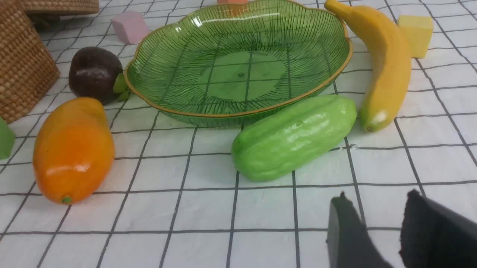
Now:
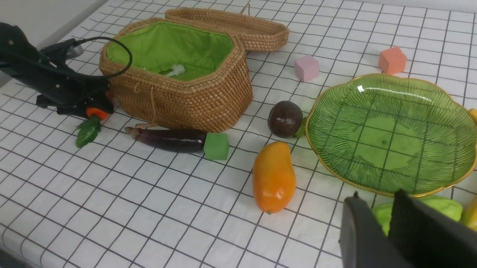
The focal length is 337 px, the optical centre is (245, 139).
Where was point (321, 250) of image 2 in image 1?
[171, 232]
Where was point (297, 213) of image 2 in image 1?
[128, 192]
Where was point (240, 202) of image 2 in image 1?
[27, 209]
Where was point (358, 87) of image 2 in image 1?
[193, 21]
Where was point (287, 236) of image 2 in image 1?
[110, 232]
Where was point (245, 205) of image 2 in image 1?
[36, 210]
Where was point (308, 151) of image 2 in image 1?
[141, 111]
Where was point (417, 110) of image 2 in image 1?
[272, 36]
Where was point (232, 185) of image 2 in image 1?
[14, 188]
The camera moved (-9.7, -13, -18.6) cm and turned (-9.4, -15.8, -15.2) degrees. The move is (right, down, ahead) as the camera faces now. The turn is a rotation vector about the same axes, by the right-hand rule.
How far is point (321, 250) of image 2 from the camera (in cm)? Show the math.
Match in image 1: (171, 232)
Lens distortion: small
Without the rotation = (171, 232) rotated by (9.4, 15.8, 15.2) degrees = (252, 164)
Disparity in y = 164 - 250 = -86 px
Pixels from centre = 164 - 139 = 25 px
Depth = (focal length · move down - pixels from centre · move ahead) / disparity = (337 · (-13) - 25 · (-18.6)) / (-86) = (-4381 - (-465)) / (-86) = -3916 / (-86) = 45.5 cm
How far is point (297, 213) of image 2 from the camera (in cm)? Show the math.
Match in image 1: (128, 192)
Lens distortion: small
Without the rotation = (128, 192) rotated by (9.4, 15.8, 15.2) degrees = (223, 117)
Disparity in y = 117 - 213 = -96 px
Pixels from centre = 117 - 139 = -22 px
Depth = (focal length · move down - pixels from centre · move ahead) / disparity = (337 · (-13) - (-22) · (-18.6)) / (-96) = (-4381 - 409.2) / (-96) = -4790.2 / (-96) = 49.9 cm
